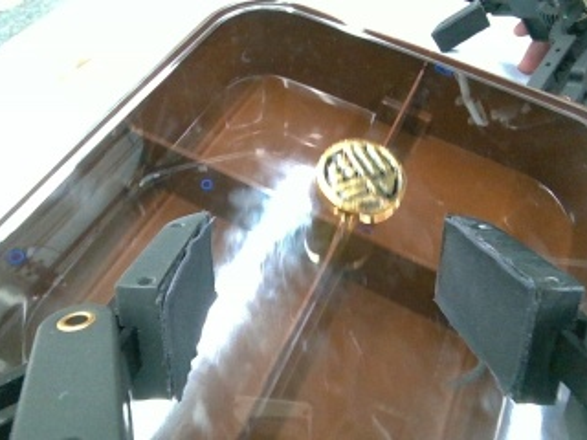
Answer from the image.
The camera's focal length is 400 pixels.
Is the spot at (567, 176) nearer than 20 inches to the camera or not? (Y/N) Y
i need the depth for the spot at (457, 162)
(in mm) I'd say 264 millimetres.
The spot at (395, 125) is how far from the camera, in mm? I'd estimate 236 millimetres.
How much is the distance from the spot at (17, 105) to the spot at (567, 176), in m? That's roughly 0.362 metres.
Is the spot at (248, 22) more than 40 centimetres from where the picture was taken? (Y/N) N
